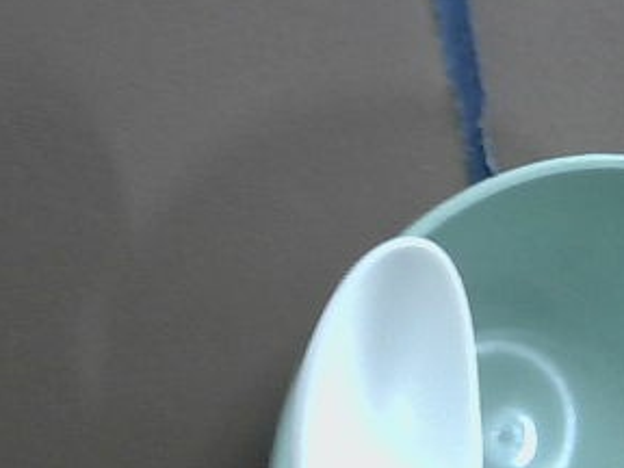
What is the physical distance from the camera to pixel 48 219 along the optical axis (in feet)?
0.768

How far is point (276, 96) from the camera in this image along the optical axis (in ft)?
0.803

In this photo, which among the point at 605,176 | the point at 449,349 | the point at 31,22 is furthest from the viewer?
the point at 31,22

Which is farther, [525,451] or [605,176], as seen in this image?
[525,451]

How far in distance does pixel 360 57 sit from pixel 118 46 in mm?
59

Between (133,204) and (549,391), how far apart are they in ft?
0.361

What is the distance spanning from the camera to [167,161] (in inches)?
9.43

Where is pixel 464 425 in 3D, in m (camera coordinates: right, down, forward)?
(0.025, 0.031, 0.163)

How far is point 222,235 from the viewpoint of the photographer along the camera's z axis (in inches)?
9.55

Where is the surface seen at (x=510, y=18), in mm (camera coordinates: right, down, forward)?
(51, -56, 258)

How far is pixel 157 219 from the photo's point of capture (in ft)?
0.785

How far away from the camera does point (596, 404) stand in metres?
0.253

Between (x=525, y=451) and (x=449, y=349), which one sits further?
(x=525, y=451)

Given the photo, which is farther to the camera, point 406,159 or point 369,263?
point 406,159

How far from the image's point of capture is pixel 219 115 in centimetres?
24.2

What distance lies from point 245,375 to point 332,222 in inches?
1.69

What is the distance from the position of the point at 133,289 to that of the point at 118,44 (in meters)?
0.057

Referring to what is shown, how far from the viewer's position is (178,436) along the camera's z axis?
0.240m

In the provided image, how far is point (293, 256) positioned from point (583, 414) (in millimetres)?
83

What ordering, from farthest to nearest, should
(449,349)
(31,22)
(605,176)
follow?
1. (31,22)
2. (605,176)
3. (449,349)

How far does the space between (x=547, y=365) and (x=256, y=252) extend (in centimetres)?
7.6

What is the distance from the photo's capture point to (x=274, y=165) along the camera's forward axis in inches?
9.65

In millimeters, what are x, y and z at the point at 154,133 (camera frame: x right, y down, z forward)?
(-37, -24, 239)
